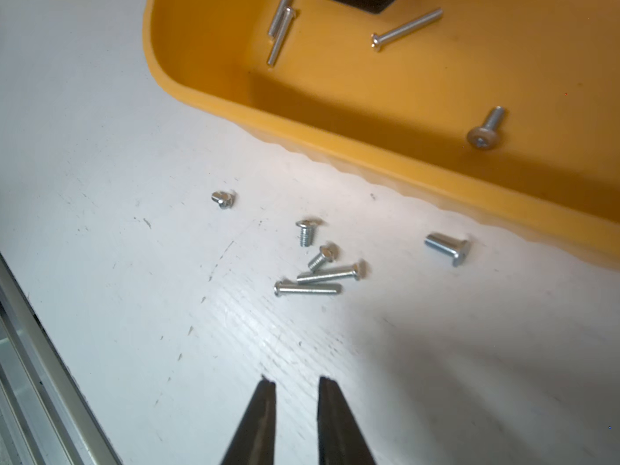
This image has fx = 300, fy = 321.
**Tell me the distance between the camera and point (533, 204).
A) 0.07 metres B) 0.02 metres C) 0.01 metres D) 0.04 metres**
A

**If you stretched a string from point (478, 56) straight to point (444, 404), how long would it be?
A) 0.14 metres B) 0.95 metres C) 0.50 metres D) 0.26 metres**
A

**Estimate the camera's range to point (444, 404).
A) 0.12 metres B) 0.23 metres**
A

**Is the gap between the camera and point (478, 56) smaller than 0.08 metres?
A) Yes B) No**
B

